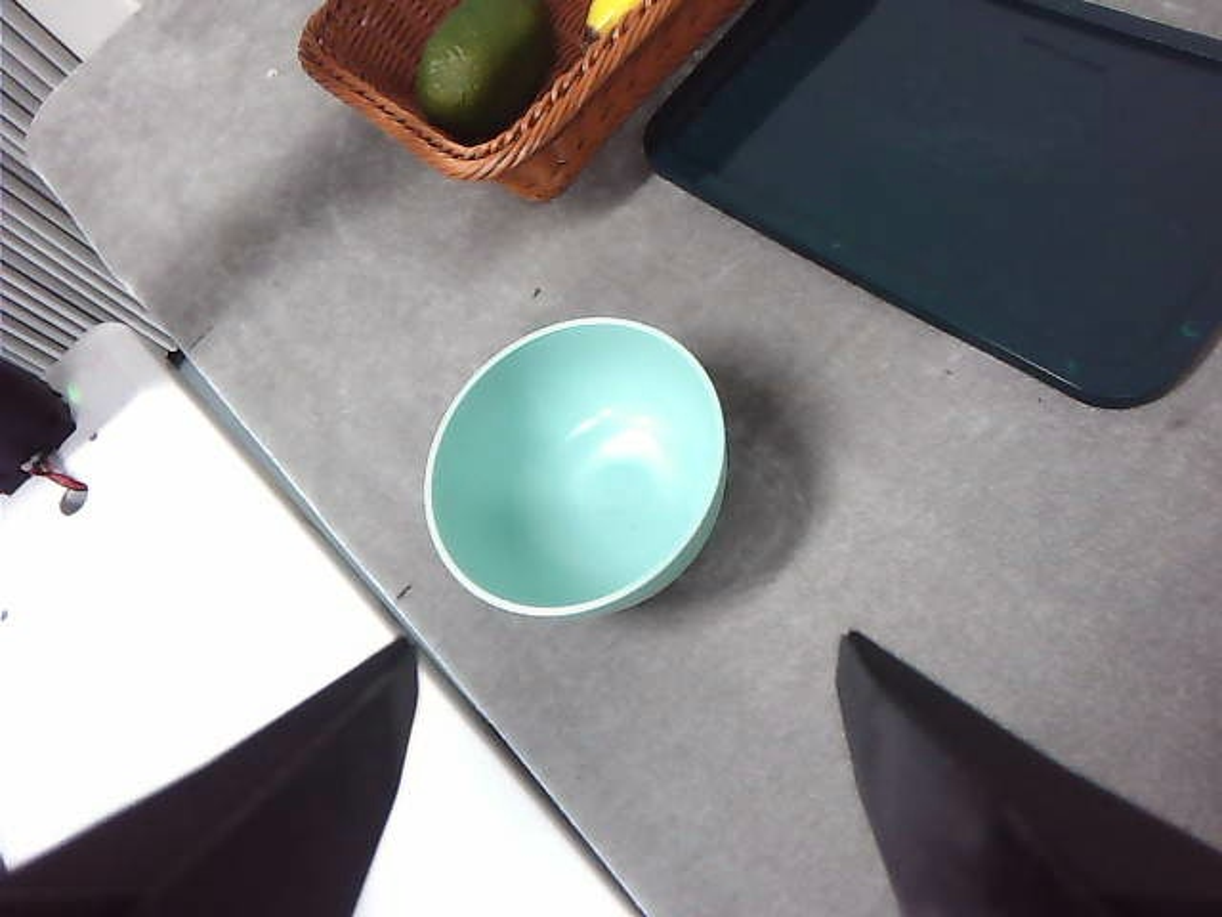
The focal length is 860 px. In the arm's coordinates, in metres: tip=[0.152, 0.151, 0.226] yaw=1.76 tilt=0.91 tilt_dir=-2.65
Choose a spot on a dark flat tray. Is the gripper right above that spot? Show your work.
Dark flat tray: pixel (953, 170)
Where the gripper would land: (839, 806)
Gap right in the picture ~ 0.077 m
Gap up in the picture ~ 0.249 m
Picture right, in the arm's axes = (cos(yaw), sin(yaw)) = (cos(1.76), sin(1.76)) = (-0.188, 0.982)
Picture up, in the arm's axes = (-sin(yaw), cos(yaw)) = (-0.982, -0.188)
Move = gap right * picture right + gap up * picture up = 0.077 * (-0.188, 0.982) + 0.249 * (-0.982, -0.188) = (-0.259, 0.029) m
New position = tip + move = (0.152, 0.151) + (-0.259, 0.029) = (-0.107, 0.180) m
Length of the move = sqrt((-0.259)**2 + 0.029**2) = 0.261 m
Lined up (within 0.02 m)? 0.261 >= 0.02, so no
